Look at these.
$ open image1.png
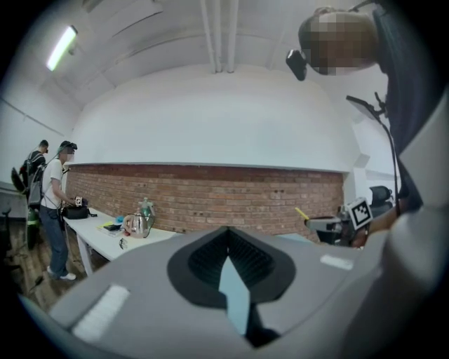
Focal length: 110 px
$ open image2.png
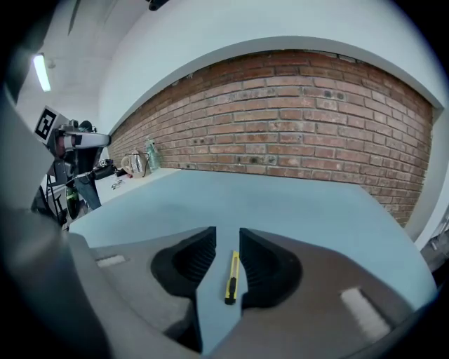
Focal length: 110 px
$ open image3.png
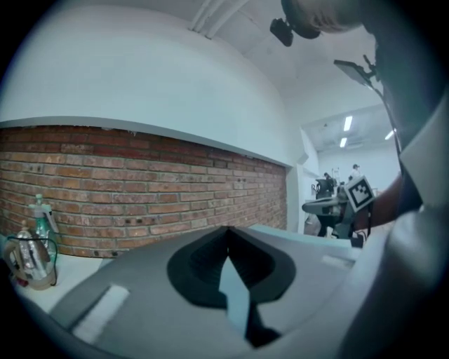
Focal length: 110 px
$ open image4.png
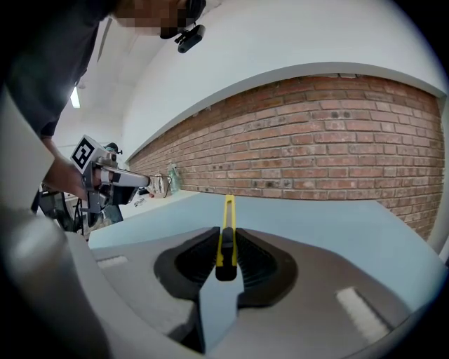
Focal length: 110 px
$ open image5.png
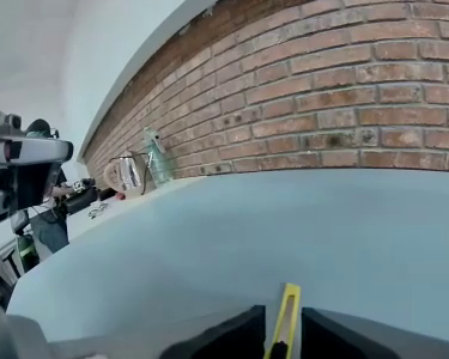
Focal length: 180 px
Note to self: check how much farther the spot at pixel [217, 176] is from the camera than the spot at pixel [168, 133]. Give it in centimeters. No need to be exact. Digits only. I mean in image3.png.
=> 27
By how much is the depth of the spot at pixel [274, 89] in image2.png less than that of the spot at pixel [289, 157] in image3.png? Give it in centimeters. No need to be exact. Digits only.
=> 102
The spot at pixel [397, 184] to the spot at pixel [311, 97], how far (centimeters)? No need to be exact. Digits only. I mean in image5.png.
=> 33
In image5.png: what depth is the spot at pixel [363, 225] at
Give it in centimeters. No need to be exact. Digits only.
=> 18
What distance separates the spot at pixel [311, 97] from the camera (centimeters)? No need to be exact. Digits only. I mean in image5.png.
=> 47
